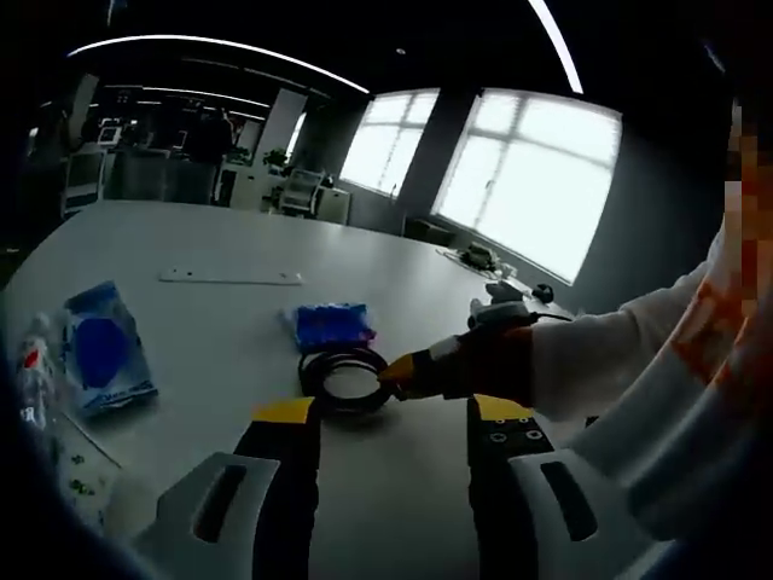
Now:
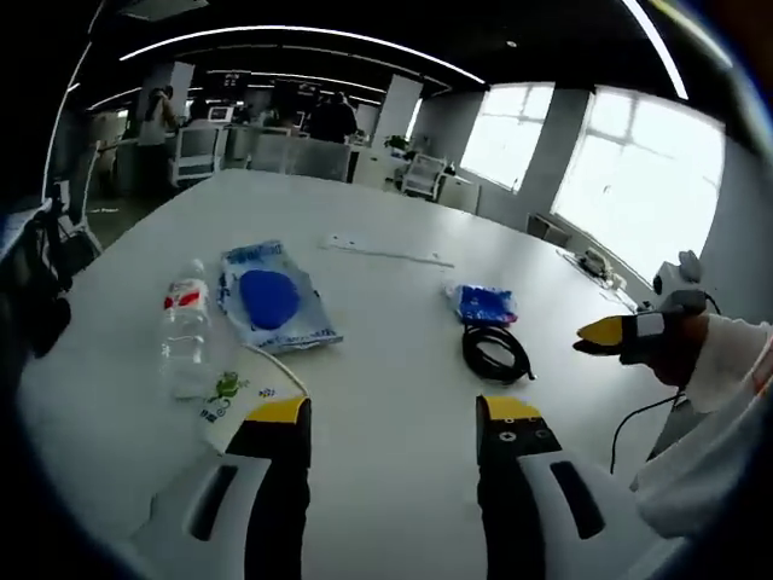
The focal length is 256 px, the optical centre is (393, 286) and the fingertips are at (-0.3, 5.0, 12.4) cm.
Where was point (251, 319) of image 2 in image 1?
[82, 376]
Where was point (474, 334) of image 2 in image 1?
[315, 363]
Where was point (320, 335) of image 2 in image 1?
[137, 390]
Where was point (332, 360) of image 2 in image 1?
[151, 417]
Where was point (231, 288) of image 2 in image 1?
[70, 342]
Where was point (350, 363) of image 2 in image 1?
[169, 418]
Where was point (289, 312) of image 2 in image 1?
[116, 364]
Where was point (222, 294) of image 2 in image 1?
[64, 349]
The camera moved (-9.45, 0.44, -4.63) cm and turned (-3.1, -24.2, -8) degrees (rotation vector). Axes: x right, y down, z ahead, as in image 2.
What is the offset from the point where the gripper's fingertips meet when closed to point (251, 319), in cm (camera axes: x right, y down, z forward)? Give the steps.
Same point in image 1: (82, 376)
Lens distortion: too large to triangulate
Estimated depth ~ 25.8 cm
Right of the camera ~ -16.2 cm
Down from the camera ~ 3.7 cm
Offset = (right, down, depth) - fingertips = (-16.2, 3.7, 25.8) - (-0.3, 5.0, 12.4) = (-15.9, -1.3, 13.4) cm
Would closing now pinch that exact spot? no
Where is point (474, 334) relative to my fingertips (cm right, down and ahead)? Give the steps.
Same point in image 1: (315, 363)
Lens distortion: too large to triangulate
Estimated depth ~ 35.8 cm
Right of the camera ~ 11.8 cm
Down from the camera ~ 6.9 cm
Offset = (right, down, depth) - fingertips = (11.8, 6.9, 35.8) - (-0.3, 5.0, 12.4) = (12.1, 1.9, 23.4) cm
Would closing now pinch that exact spot? no
